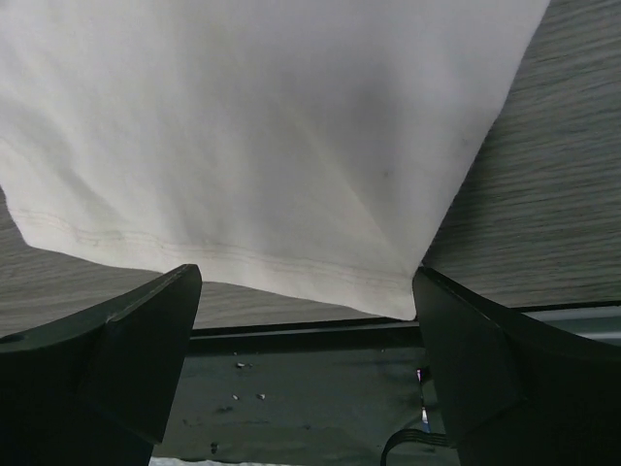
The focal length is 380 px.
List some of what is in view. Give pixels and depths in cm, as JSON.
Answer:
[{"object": "cream t-shirt", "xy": [272, 125], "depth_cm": 13.0}]

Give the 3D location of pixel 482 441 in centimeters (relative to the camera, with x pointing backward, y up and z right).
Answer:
(-9.1, -5.1, 4.1)

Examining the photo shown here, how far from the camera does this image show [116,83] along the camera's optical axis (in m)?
0.131

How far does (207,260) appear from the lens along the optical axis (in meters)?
0.169

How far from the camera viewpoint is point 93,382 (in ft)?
0.255

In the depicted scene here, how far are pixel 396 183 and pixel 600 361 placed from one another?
8.4 cm

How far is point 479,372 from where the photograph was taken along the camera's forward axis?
0.304 ft

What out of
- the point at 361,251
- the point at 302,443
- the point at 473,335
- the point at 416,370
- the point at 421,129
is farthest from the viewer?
the point at 302,443

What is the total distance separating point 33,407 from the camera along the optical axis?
0.202ft

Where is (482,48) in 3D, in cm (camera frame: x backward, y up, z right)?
(-10.6, 5.2, 4.8)

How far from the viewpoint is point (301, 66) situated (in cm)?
11.7

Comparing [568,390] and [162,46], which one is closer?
[568,390]

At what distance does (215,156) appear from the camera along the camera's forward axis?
0.459ft

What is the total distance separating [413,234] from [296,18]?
83 mm

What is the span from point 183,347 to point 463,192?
0.111m

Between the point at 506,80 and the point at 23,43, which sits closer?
the point at 506,80

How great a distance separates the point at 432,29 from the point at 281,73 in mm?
46

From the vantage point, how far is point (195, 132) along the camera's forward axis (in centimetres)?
13.6
